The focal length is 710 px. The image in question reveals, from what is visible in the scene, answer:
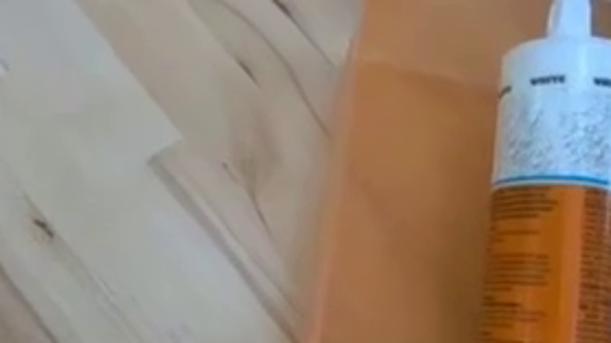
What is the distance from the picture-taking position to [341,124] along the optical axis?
34.4 centimetres

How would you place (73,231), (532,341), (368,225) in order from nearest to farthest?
(532,341)
(73,231)
(368,225)

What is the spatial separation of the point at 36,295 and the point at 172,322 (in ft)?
0.19

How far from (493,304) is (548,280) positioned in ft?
0.07

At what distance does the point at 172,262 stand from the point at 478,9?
0.20 meters

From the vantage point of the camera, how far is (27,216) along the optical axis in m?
0.30

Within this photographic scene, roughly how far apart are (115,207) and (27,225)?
0.04 meters

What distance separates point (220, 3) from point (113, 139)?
0.09 metres

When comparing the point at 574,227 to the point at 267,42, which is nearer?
the point at 574,227

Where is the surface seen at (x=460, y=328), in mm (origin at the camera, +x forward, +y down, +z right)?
(317, 70, 68)

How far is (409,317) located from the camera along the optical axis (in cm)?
31.4

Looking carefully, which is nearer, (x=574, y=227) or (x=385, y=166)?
(x=574, y=227)

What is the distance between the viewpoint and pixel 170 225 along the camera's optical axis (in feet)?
1.01

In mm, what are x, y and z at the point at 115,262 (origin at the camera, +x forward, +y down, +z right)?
(297, 39, -81)

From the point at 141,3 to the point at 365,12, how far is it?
0.362 feet

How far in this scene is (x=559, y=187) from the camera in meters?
0.26

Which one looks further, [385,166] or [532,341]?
[385,166]

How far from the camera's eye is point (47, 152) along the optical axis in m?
0.31

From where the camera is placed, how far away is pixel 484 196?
344 mm

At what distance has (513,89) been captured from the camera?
280mm

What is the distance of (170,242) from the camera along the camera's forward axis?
305mm

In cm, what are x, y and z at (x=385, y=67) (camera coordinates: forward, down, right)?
(36.0, -5.0, 3.8)

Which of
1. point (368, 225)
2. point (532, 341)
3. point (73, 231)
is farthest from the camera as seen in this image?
point (368, 225)
